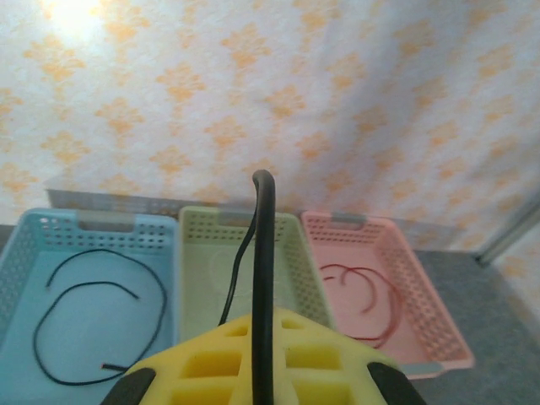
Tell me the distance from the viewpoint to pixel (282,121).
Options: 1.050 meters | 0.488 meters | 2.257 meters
0.488 meters
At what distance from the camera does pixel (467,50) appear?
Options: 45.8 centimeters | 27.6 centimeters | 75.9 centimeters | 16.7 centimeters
45.8 centimeters
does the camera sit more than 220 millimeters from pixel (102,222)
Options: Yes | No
Yes
